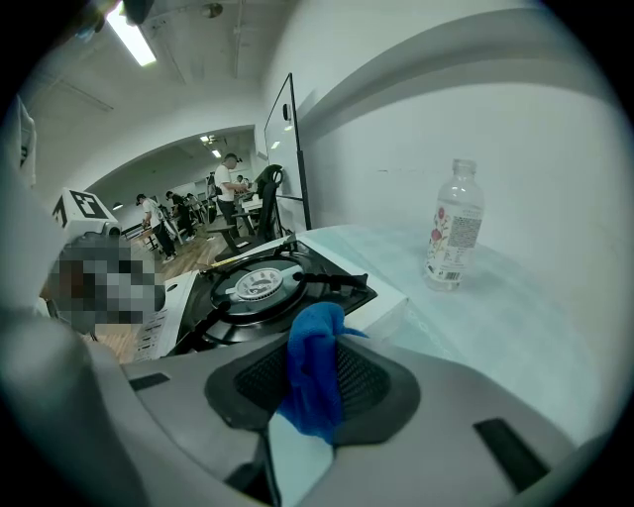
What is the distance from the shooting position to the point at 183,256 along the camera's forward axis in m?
2.539

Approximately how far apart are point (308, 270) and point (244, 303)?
8.8 cm

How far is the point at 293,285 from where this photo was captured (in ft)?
0.582

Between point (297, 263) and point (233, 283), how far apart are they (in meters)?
0.098

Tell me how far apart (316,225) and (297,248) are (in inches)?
57.96

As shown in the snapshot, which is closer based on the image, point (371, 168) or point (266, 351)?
point (266, 351)

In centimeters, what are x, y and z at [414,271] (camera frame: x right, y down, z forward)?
(22.1, 2.9, 30.4)

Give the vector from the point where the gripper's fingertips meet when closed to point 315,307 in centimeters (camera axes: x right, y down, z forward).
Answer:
(0.6, -1.7, 0.2)

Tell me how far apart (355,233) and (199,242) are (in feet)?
13.547

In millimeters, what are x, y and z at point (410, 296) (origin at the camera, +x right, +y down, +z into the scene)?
(170, 68, 242)

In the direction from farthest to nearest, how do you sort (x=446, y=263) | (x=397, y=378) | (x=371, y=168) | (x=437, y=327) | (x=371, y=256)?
(x=371, y=168) → (x=371, y=256) → (x=446, y=263) → (x=437, y=327) → (x=397, y=378)

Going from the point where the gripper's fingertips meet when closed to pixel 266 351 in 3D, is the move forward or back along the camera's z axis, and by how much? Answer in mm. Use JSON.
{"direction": "back", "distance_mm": 35}

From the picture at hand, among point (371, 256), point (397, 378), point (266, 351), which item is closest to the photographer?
point (397, 378)

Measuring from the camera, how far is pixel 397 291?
15.2 centimetres

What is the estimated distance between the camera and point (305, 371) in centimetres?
8.4

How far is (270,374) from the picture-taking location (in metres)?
0.070

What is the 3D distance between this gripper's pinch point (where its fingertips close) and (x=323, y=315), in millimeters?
18

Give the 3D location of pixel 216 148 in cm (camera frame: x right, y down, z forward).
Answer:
(-300.9, -332.5, 335.1)

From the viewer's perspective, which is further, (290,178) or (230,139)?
(230,139)

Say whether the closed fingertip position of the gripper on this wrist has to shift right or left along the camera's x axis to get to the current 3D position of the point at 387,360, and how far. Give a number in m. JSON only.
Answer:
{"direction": "right", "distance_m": 0.040}

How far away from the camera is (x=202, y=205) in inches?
154.57

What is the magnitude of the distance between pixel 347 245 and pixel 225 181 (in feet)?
7.727

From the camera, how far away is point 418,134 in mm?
438

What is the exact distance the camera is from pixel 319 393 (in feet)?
0.271

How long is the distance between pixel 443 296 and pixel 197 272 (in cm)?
45.8

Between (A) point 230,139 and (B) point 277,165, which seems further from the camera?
(A) point 230,139

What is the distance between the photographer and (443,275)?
0.721 feet
